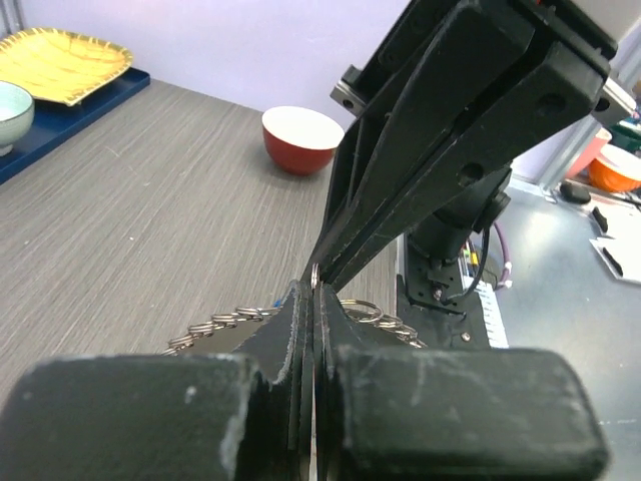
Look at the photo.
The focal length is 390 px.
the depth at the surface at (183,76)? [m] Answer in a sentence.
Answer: The range from the camera to the surface at (183,76) is 0.704 m.
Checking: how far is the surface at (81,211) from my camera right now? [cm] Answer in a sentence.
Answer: The range from the camera to the surface at (81,211) is 41.5 cm.
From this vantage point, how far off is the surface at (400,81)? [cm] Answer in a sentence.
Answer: The distance from the camera to the surface at (400,81) is 15.0 cm.
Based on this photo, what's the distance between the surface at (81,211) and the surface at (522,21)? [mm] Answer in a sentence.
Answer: The estimated distance from the surface at (522,21) to the surface at (81,211) is 438 mm.
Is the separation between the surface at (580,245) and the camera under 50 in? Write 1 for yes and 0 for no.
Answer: 1
